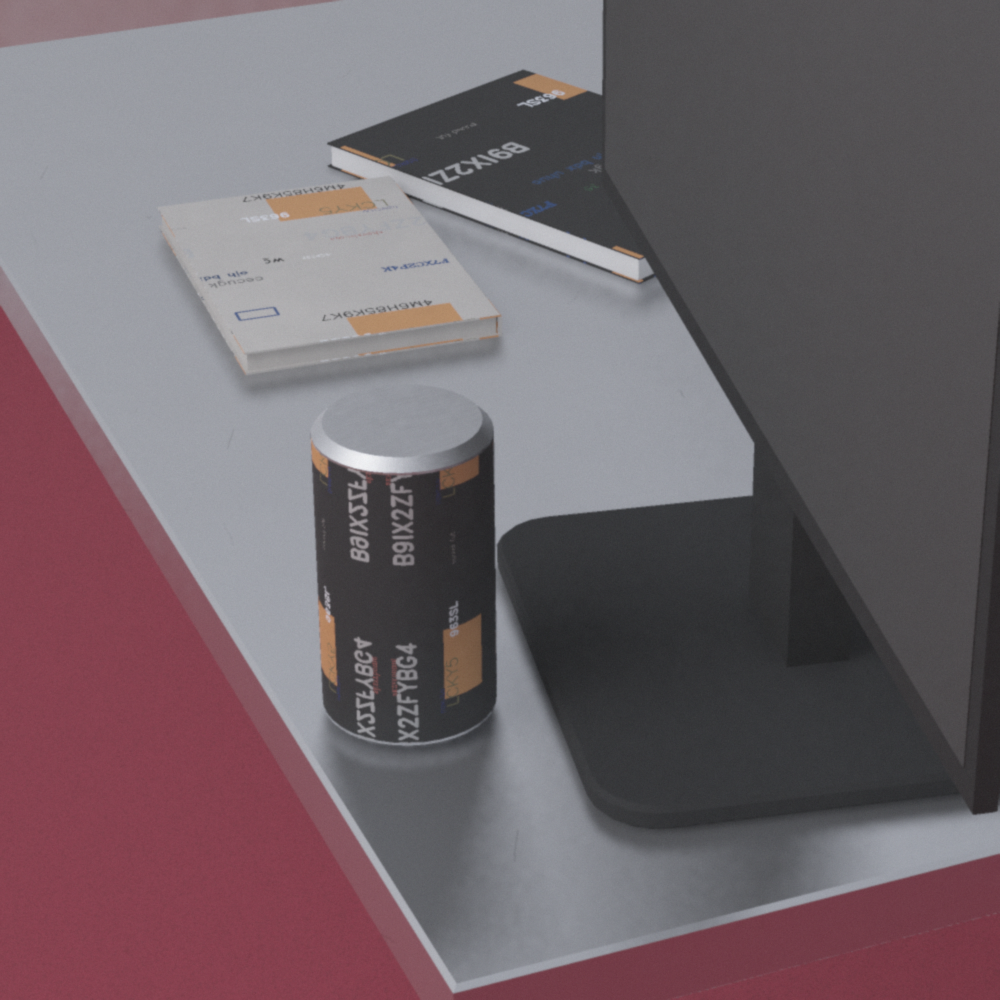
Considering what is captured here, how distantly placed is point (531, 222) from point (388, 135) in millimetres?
137

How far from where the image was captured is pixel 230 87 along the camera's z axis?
1708 mm

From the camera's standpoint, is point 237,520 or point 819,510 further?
point 237,520

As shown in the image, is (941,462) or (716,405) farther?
(716,405)

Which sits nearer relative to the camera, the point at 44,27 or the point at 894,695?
the point at 894,695

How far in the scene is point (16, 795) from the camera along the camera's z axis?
259.8 centimetres

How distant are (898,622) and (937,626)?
1.58 inches

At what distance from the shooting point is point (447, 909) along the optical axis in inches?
39.82

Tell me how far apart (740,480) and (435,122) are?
1.360ft

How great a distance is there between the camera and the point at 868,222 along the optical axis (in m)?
0.933

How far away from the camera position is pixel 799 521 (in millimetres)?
1098

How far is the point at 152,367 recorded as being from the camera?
1385mm

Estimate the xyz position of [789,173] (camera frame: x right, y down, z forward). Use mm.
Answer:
(99, -112, 1018)

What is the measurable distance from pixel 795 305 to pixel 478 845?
0.720ft

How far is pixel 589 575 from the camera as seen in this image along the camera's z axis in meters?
1.191

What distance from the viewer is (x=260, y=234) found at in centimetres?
149.2

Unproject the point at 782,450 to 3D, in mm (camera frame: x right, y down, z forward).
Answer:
(101, -18, 1064)
